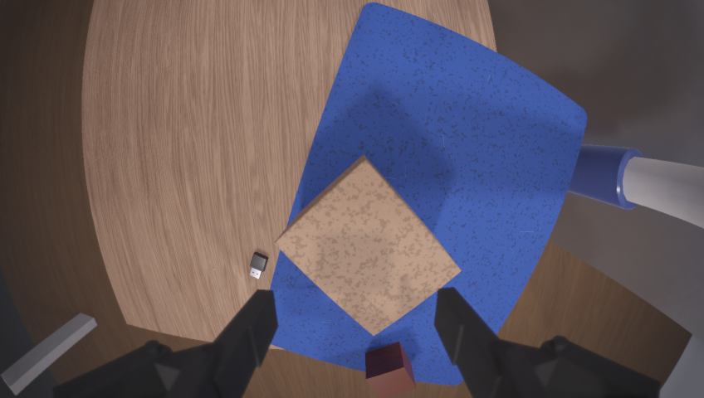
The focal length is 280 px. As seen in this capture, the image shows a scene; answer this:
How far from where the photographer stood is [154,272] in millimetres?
312

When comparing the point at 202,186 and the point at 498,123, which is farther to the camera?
the point at 202,186

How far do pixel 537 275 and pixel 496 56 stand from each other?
45.96 inches

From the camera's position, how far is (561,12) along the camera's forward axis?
0.42m

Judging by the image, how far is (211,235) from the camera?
297mm

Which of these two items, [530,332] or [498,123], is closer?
[498,123]

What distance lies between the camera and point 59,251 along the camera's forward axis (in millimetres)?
1111

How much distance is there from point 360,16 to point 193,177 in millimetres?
257

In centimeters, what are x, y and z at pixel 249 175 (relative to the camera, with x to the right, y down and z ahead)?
(-11.0, -2.5, 28.2)

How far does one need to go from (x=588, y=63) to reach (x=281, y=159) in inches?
25.48

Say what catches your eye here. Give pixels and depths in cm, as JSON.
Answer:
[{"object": "plug", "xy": [258, 264], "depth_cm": 29.4}, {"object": "box", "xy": [367, 248], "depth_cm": 19.4}, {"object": "block", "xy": [389, 371], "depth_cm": 27.3}]

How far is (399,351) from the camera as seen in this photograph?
0.980ft

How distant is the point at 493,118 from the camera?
0.26m

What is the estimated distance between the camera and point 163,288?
0.32 m

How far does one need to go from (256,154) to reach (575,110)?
386 millimetres

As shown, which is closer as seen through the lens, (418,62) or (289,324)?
(418,62)

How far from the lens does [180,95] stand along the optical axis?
26.5 cm

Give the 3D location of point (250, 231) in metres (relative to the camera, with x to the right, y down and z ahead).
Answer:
(-0.114, 0.037, 0.295)
